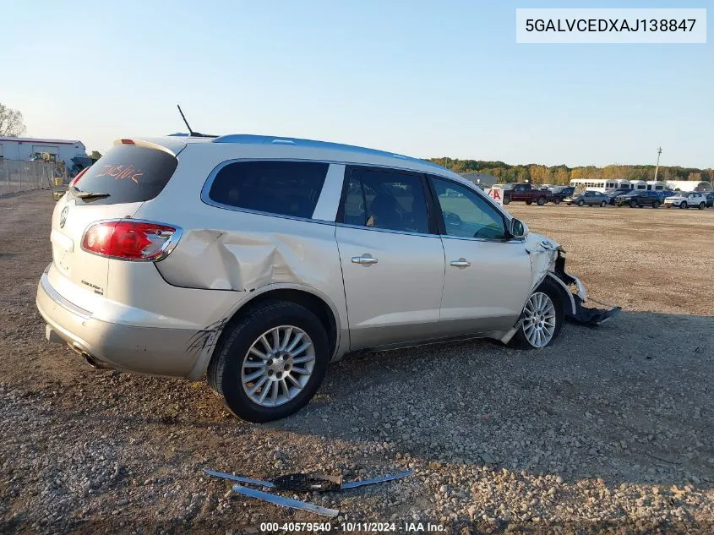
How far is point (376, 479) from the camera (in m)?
3.143
